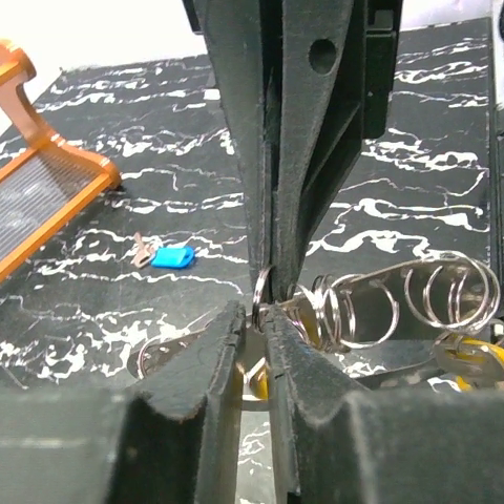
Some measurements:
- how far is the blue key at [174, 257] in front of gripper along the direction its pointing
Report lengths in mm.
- 191 mm
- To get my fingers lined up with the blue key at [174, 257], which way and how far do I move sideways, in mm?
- left 78 mm
